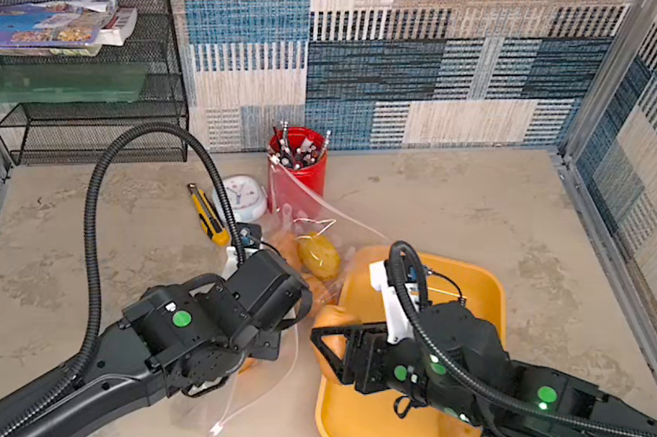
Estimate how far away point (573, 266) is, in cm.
106.0
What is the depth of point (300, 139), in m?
1.068
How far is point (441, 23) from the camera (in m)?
1.049
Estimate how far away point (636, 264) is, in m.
1.070
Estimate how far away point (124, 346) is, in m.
0.481
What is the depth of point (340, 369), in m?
0.651
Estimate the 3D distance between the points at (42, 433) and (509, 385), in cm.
41.6
